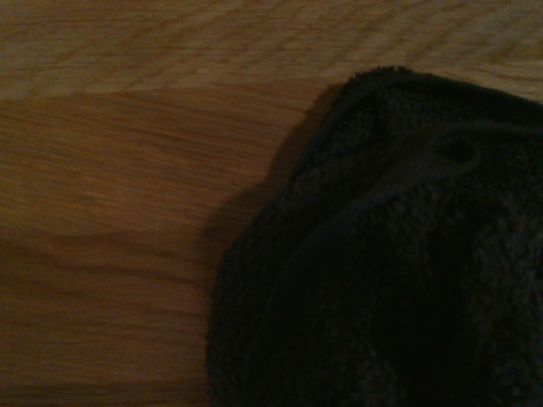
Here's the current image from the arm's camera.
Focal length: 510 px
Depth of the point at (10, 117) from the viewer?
7.6 inches

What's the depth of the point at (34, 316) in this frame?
7.1 inches

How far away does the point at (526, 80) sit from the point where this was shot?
7.1 inches

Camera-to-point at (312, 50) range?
7.4 inches

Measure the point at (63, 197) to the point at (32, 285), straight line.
1.3 inches

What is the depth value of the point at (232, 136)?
7.3 inches

